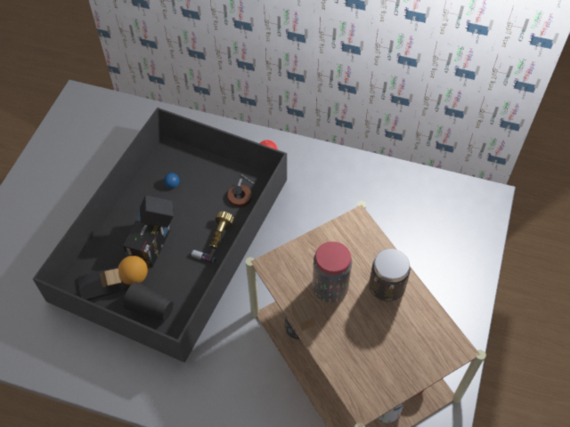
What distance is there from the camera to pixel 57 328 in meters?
1.841

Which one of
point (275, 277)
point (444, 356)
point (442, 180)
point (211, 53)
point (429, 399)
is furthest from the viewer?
point (211, 53)

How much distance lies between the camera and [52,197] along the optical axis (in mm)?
2062

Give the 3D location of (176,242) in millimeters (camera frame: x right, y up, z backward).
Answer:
(-287, -77, -1975)

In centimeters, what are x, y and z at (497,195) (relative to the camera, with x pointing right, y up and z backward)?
(58.8, 5.1, -205.7)

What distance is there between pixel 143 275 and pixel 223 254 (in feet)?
0.709

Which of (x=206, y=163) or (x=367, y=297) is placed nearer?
(x=367, y=297)

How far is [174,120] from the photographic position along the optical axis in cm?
209.0

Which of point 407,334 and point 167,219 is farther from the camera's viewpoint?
point 167,219

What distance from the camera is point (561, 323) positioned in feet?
9.000

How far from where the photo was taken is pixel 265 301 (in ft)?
6.169

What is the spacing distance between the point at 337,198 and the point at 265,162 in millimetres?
224

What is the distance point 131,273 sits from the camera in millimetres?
1840

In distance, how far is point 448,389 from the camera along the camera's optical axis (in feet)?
5.713

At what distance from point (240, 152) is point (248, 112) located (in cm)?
49.0

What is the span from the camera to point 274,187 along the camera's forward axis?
1994 millimetres

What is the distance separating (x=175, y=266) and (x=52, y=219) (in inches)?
14.88
